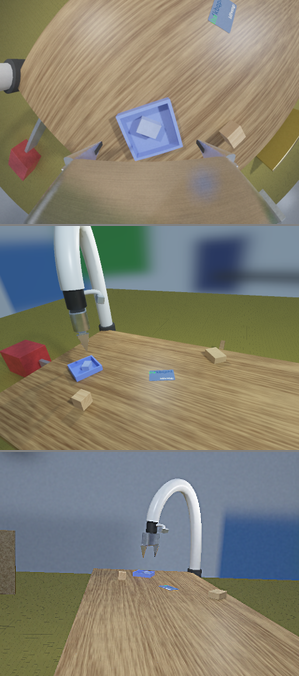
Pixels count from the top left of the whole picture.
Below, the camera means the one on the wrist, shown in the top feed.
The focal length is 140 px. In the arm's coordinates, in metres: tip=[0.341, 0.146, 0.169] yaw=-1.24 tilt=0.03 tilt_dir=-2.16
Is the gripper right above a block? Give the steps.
Block: at (148, 127)
Spot straight below the gripper: (148, 117)
Gap right in the image ≈ 0.001 m
Gap up in the image ≈ -0.013 m
Image right, in the arm's axes = (cos(yaw), sin(yaw)) = (cos(-1.24), sin(-1.24)) = (0.325, -0.946)
Image up, in the arm's axes = (-sin(yaw), cos(yaw)) = (0.946, 0.325)
Move = gap right × image right + gap up × image up = 0.001 × (0.325, -0.946) + (-0.013) × (0.946, 0.325) = (-0.012, -0.005) m
Goal = tip + move = (0.341, 0.146) + (-0.012, -0.005) = (0.329, 0.141) m
Length of the move = √((-0.012)² + (-0.005)²) = 0.013 m
Lined up (within 0.02 m)? 0.013 < 0.02, so yes
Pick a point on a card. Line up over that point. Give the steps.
Card: at (222, 14)
Spot straight below the gripper: (148, 117)
Gap right in the image ≈ 0.157 m
Gap up in the image ≈ 0.211 m
Image right, in the arm's axes = (cos(yaw), sin(yaw)) = (cos(-1.24), sin(-1.24)) = (0.325, -0.946)
Image up, in the arm's axes = (-sin(yaw), cos(yaw)) = (0.946, 0.325)
Move = gap right × image right + gap up × image up = 0.157 × (0.325, -0.946) + 0.211 × (0.946, 0.325) = (0.251, -0.080) m
Goal = tip + move = (0.341, 0.146) + (0.251, -0.080) = (0.592, 0.066) m
Length of the move = √(0.251² + (-0.080)²) = 0.263 m
Lined up before the move (within 0.02 m)? 0.263 ≥ 0.02, so no
